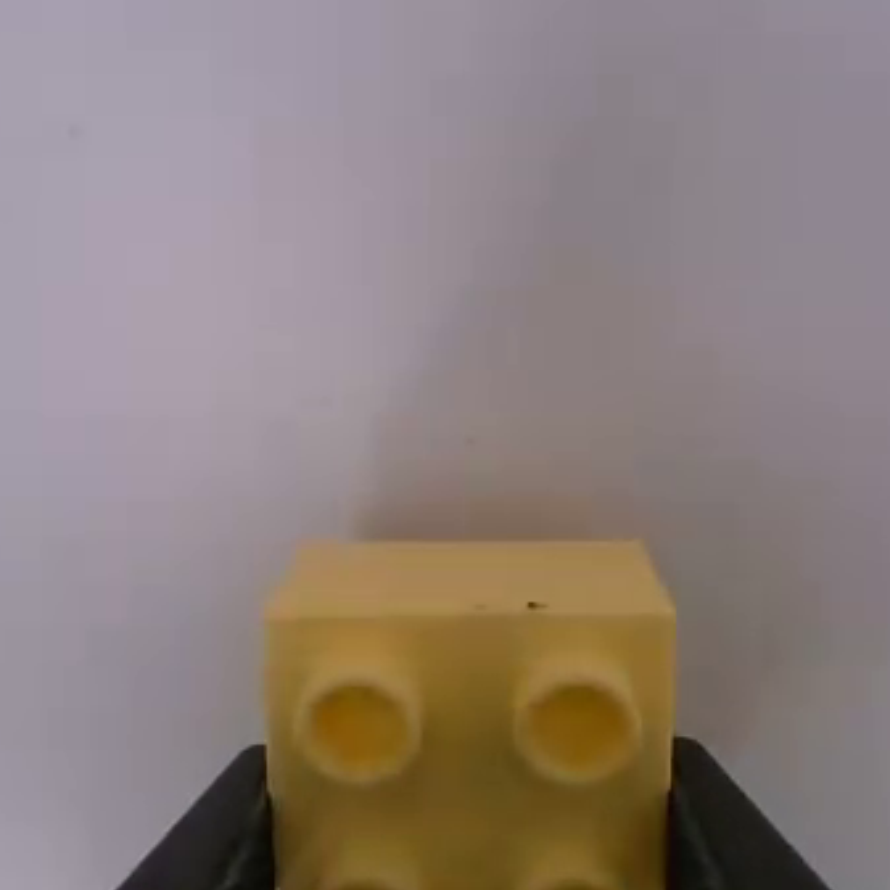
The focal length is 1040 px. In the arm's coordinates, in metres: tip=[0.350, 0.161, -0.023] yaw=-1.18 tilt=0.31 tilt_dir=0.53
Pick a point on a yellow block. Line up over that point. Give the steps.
Yellow block: at (471, 838)
Spot straight below the gripper: (475, 803)
Offset right in the picture: about 0.001 m
Offset up in the picture: about 0.005 m (measured parallel to the ground, though from here the point appears below the landing spot)
Picture right, in the arm's axes = (cos(yaw), sin(yaw)) = (cos(-1.18), sin(-1.18)) = (0.381, -0.925)
Picture up, in the arm's axes = (-sin(yaw), cos(yaw)) = (0.925, 0.381)
Move = offset right * picture right + offset up * picture up = 0.001 * (0.381, -0.925) + 0.005 * (0.925, 0.381) = (0.005, 0.001) m
New position = tip + move = (0.350, 0.161) + (0.005, 0.001) = (0.355, 0.162) m
Distance to move = sqrt(0.005^2 + 0.001^2) = 0.005 m
Lined up already (within 0.02 m)? 0.005 < 0.02, so yes
